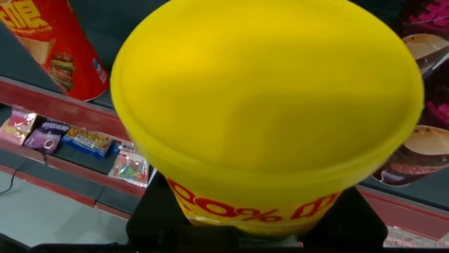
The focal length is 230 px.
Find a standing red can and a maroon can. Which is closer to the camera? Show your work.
Standing red can: at (57, 48), depth ~ 25.0 cm
Maroon can: at (421, 140), depth ~ 20.1 cm
Comparison: 20.1 < 25.0
Closer: maroon can
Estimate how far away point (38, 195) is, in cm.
112.2
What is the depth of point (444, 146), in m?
0.192
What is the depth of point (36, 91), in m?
0.331
